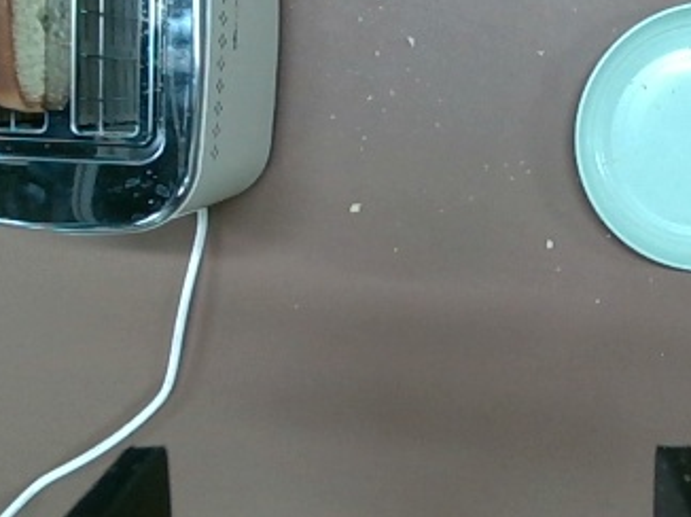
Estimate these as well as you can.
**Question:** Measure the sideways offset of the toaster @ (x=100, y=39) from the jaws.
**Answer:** Left: 20.2 cm

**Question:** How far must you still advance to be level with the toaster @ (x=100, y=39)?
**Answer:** Roughly 31.8 cm

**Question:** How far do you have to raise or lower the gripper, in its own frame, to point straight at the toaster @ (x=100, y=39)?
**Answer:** Up: 10.1 cm

